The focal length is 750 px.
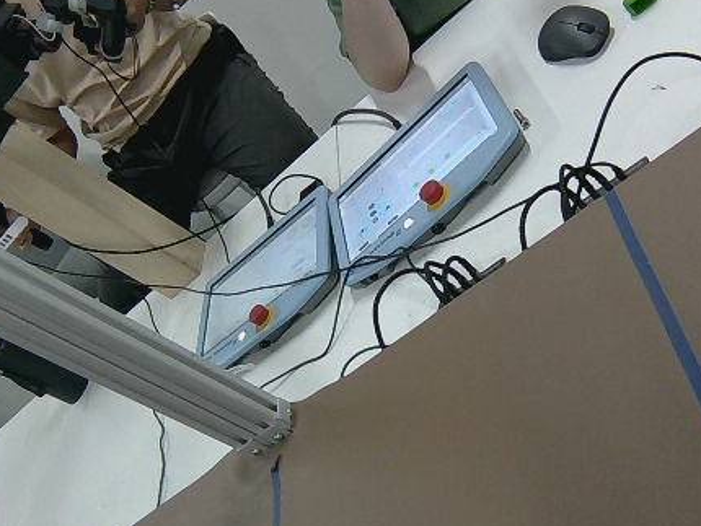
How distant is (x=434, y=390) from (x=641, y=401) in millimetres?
193

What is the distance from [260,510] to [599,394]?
0.366 m

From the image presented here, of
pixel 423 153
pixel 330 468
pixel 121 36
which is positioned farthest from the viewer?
pixel 121 36

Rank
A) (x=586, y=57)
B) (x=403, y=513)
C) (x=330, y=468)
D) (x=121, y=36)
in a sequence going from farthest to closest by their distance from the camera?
(x=121, y=36), (x=586, y=57), (x=330, y=468), (x=403, y=513)

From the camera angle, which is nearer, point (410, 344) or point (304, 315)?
point (410, 344)

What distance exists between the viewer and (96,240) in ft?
4.514

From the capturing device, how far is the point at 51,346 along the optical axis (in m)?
0.645

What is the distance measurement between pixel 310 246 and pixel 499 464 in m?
0.612

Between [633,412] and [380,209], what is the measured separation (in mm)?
578

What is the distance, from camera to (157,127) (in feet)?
5.572

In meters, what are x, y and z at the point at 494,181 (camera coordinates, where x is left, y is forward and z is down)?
(-0.172, 0.895, -0.097)

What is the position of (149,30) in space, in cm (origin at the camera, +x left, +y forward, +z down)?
(42.0, 162.8, -48.8)

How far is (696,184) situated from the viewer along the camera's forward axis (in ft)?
1.754

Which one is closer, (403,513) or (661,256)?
(661,256)

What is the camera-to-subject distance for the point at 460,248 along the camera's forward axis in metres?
0.878

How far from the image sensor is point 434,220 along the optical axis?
0.899 meters

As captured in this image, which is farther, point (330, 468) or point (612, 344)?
point (330, 468)

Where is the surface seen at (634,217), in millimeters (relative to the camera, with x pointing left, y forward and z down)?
(-216, 562, -35)

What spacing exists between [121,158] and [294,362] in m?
0.913

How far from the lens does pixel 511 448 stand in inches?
21.01

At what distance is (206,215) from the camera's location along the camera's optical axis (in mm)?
1779

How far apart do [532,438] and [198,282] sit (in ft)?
3.238

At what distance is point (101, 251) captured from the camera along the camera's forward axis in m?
1.388
